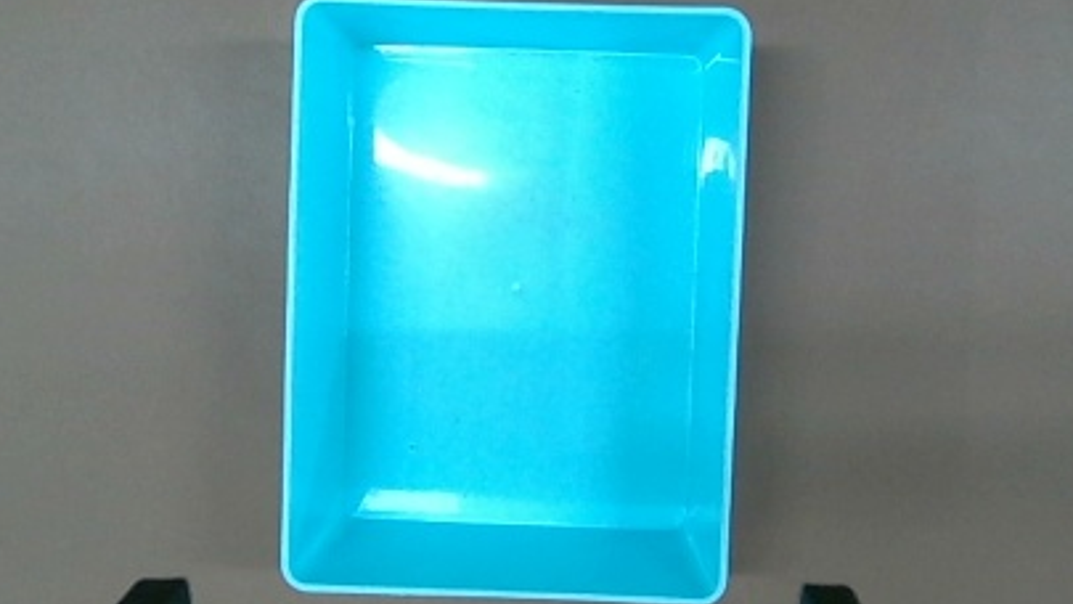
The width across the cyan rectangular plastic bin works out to 246 mm.
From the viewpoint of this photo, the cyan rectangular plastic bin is 647 mm away.
